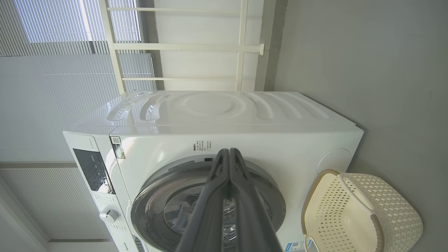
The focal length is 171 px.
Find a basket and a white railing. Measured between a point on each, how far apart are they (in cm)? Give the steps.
Basket: at (396, 203), depth ≈ 32.2 cm
White railing: at (176, 46), depth ≈ 97.2 cm
Offset across the image ≈ 87.2 cm
Depth offset = 97.2 - 32.2 = 65.0 cm
Distance = √(offset across the image² + depth offset²) = √(87.2² + 65.0²) = 108.8 cm
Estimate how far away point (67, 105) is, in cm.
108.2
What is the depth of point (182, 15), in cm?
96.0
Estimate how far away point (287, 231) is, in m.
0.606
